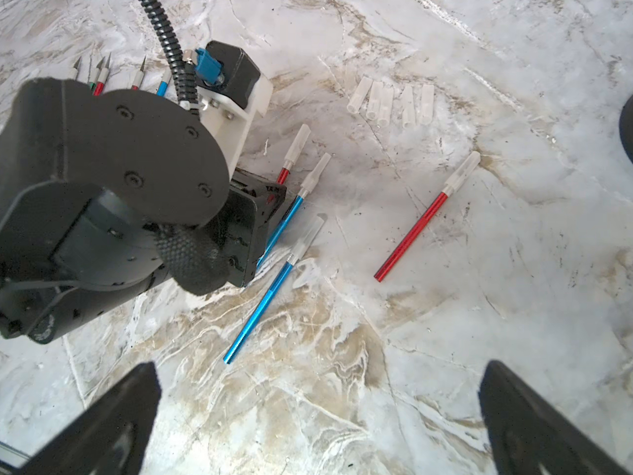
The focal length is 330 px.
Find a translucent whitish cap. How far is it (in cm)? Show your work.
Location: (302, 244)
Edge pixels: (290, 263), (322, 213)
Span in the image = sqrt((322 - 290)**2 + (263 - 213)**2) = 59 px
Actual span ~ 5.2 cm
Distance = focal length * actual span / span in the image = 330 * 5.2 / 59 = 29.1 cm
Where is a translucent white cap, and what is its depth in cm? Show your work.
Location: (470, 164)
Edge pixels: (444, 193), (479, 154)
Span in the image = sqrt((479 - 444)**2 + (193 - 154)**2) = 52 px
Actual span ~ 4.6 cm
Distance = focal length * actual span / span in the image = 330 * 4.6 / 52 = 29.2 cm
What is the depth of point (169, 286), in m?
0.319
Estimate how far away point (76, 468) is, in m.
0.065
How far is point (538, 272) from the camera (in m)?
0.270
